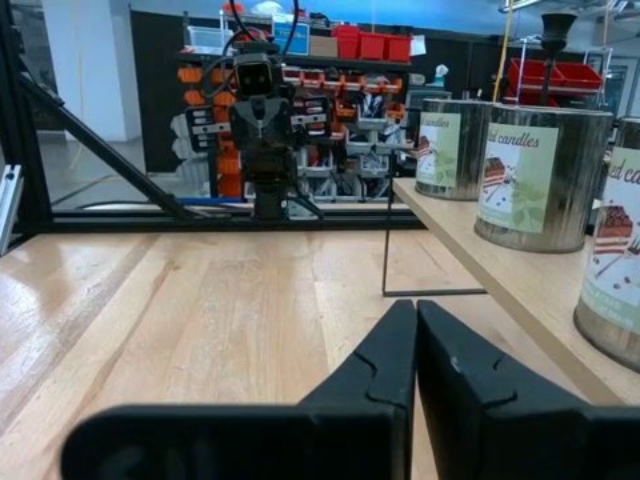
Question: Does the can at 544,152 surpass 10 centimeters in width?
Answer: No.

